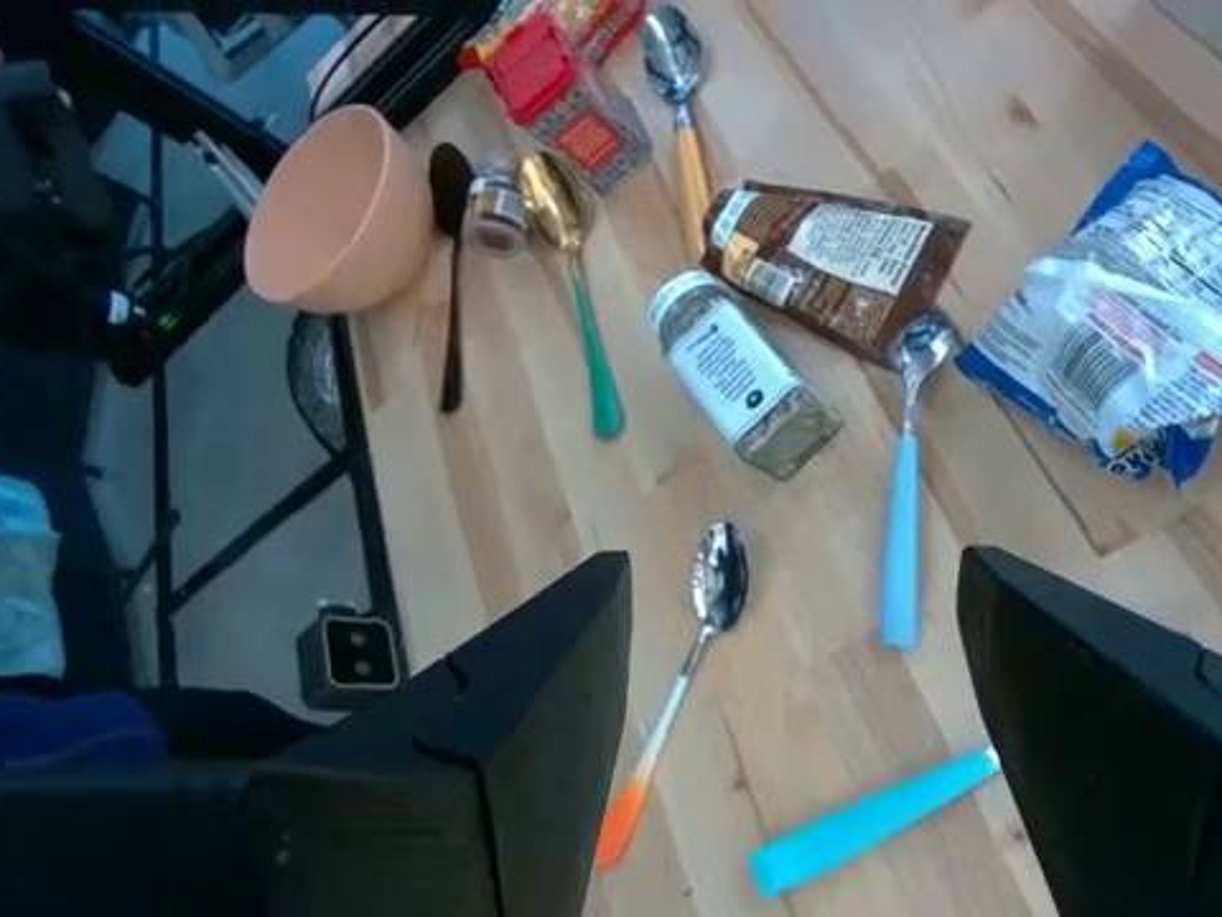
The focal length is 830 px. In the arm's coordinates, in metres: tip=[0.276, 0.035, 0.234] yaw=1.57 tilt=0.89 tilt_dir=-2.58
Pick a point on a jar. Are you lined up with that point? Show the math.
Jar: pixel (775, 421)
Where the gripper would land if lowered straight down: (1131, 698)
Gap right in the image: about -0.119 m
Gap up in the image: about 0.118 m
Image right, in the arm's axes = (cos(yaw), sin(yaw)) = (cos(1.57), sin(1.57)) = (0.001, 1.000)
Image up, in the arm's axes = (-sin(yaw), cos(yaw)) = (-1.000, 0.001)
Move = gap right * image right + gap up * image up = -0.119 * (0.001, 1.000) + 0.118 * (-1.000, 0.001) = (-0.118, -0.119) m
New position = tip + move = (0.276, 0.035) + (-0.118, -0.119) = (0.158, -0.084) m
Distance to move = sqrt((-0.118)^2 + (-0.119)^2) = 0.168 m
Lined up (within 0.02 m)? 0.168 >= 0.02, so no
